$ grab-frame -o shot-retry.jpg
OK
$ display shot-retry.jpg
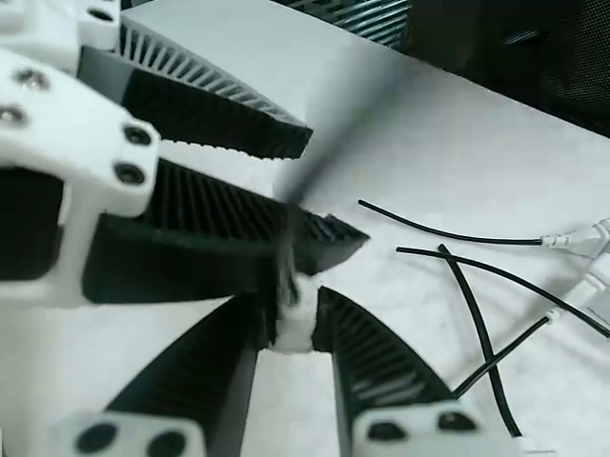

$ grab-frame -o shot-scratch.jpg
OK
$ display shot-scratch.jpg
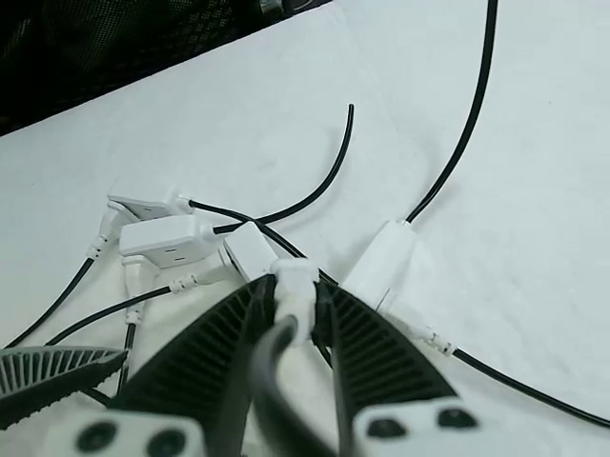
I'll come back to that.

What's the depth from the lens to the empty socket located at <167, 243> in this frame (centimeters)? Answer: It's roughly 24.5 cm from the lens.
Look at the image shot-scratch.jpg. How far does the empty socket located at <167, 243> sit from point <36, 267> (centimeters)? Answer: It's about 12.8 cm.
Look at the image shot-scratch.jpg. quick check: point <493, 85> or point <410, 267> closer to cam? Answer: That's point <410, 267>.
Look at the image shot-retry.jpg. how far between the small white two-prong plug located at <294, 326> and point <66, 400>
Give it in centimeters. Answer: My estimate is 17.2 cm.
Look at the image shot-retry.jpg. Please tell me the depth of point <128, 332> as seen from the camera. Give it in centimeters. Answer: It's roughly 25.3 cm from the lens.
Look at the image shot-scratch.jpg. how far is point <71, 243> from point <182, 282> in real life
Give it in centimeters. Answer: Roughly 11.0 cm.
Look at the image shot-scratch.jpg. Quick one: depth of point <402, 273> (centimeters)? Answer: I'd estimate 22.2 cm.
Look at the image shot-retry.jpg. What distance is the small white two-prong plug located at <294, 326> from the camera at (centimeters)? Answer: 11.9 cm from the camera.
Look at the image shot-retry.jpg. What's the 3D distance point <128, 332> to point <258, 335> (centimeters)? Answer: Roughly 16.7 cm.
